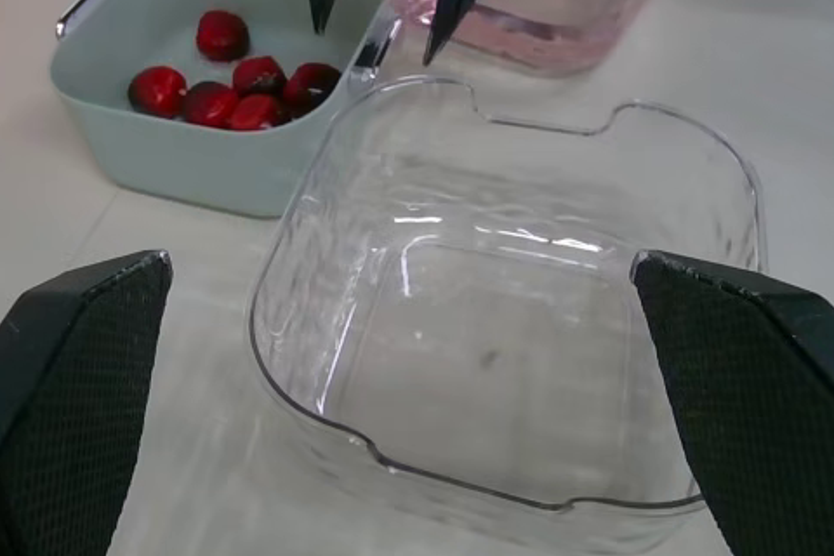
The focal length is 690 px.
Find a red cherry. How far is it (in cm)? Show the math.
Pixel: (155, 92)
Endpoints: (130, 82), (183, 97)
Span in the image = √((183 − 130)² + (97 − 82)²) = 55 px
True span ≈ 3.0 cm
Distance from the camera = focal length × true span ÷ span in the image = 690 × 3.0 ÷ 55 = 37.6 cm
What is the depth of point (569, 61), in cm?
36.6
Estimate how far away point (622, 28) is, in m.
0.372
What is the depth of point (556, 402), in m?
0.260
